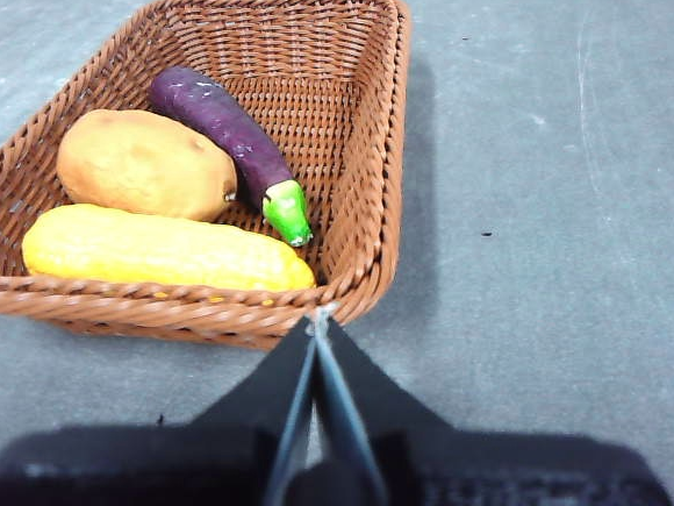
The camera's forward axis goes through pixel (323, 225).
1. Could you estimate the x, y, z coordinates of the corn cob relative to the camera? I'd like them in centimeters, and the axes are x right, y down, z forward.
[-6.6, 1.1, 21.7]
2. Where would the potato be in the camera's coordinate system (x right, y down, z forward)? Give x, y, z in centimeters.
[-8.2, -2.7, 23.8]
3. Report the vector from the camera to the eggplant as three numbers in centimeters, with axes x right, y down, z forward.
[-5.0, -4.9, 27.9]
